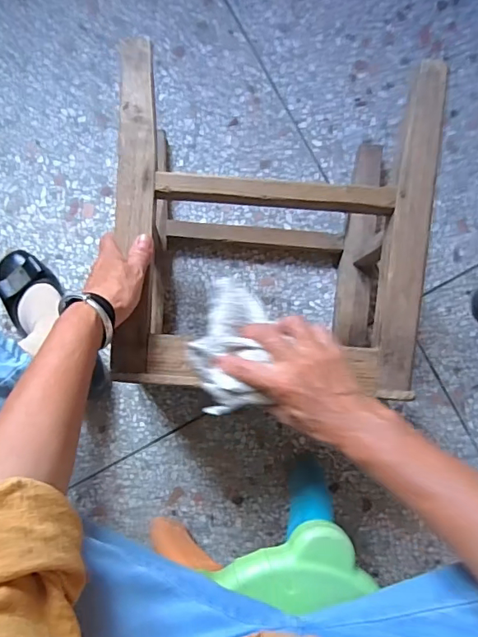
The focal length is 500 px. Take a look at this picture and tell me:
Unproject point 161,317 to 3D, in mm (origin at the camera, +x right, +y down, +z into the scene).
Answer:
(-108, 0, 674)

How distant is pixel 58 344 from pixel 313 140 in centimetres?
53.0

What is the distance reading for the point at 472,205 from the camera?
29.70 inches

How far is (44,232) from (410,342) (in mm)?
509

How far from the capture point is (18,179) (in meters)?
0.707

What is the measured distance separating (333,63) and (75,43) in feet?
1.233

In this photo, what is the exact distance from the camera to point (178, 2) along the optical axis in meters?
0.752

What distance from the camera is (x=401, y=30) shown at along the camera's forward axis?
30.63 inches

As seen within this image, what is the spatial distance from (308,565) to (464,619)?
0.130m

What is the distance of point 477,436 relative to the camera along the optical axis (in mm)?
726

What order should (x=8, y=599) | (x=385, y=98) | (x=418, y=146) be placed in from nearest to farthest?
(x=8, y=599) < (x=418, y=146) < (x=385, y=98)

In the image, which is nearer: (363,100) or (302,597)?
(302,597)

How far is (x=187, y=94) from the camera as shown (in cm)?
73.8

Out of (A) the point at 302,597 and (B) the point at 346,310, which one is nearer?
(A) the point at 302,597

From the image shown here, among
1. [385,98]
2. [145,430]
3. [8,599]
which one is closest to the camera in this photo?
[8,599]

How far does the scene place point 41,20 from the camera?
73.5 cm

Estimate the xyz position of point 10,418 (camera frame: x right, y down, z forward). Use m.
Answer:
(-0.152, 0.067, 0.311)

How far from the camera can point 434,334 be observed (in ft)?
2.398

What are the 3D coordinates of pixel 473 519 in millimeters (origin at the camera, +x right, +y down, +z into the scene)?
(159, 139, 347)

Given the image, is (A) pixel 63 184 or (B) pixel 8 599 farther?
(A) pixel 63 184

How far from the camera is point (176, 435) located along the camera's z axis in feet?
2.255

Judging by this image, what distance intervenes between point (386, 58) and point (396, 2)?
85mm

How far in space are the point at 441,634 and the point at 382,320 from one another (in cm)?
27.9
